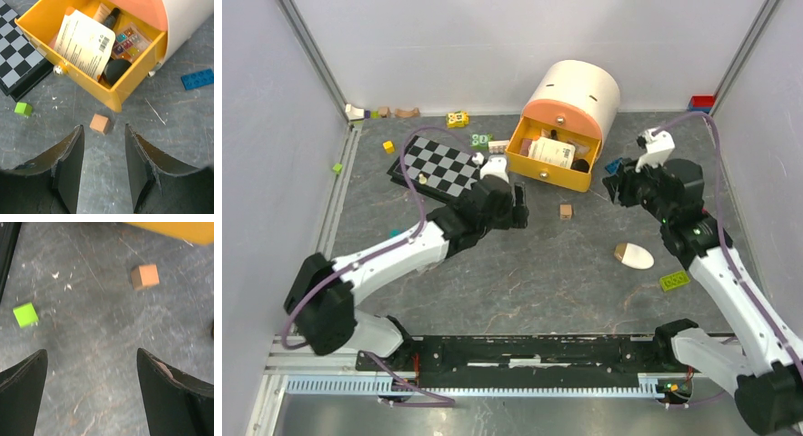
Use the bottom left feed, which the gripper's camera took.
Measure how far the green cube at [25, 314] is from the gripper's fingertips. 13.4 centimetres
